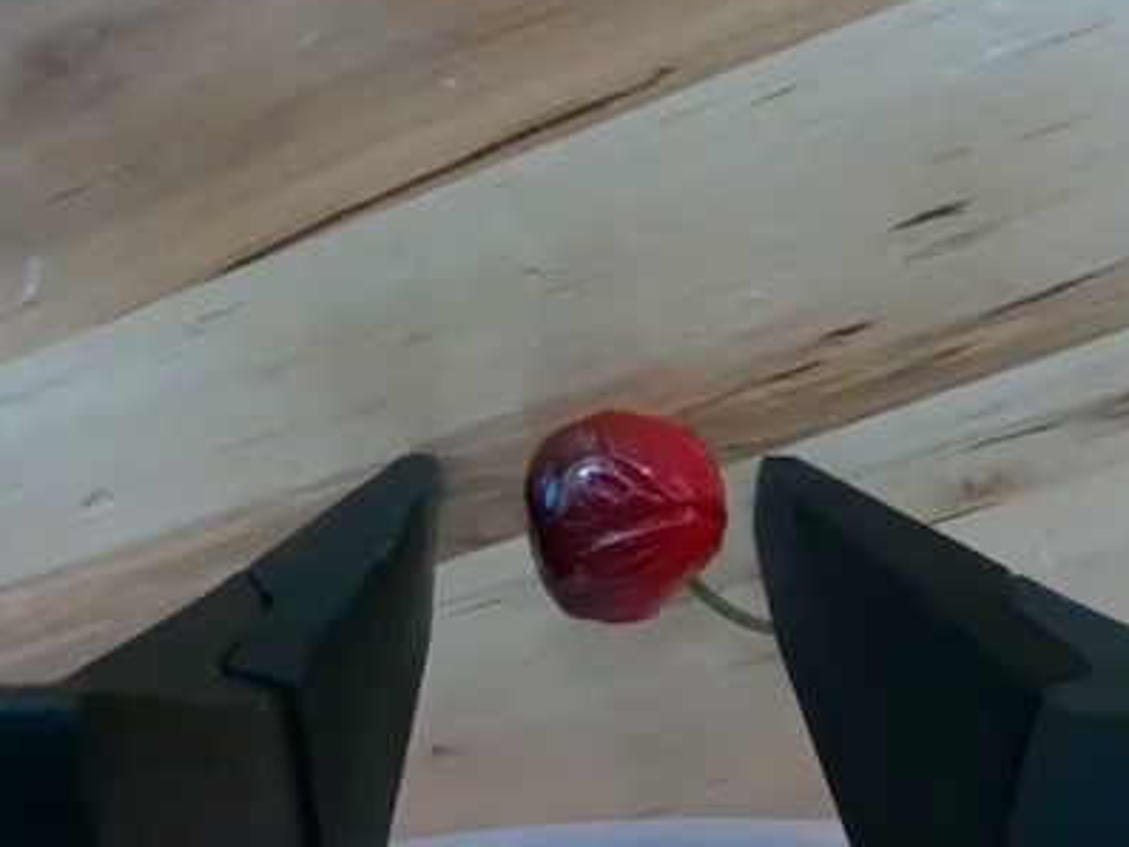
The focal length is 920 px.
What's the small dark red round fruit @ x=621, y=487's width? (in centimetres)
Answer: 2.0
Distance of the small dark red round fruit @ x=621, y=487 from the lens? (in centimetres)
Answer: 9.2
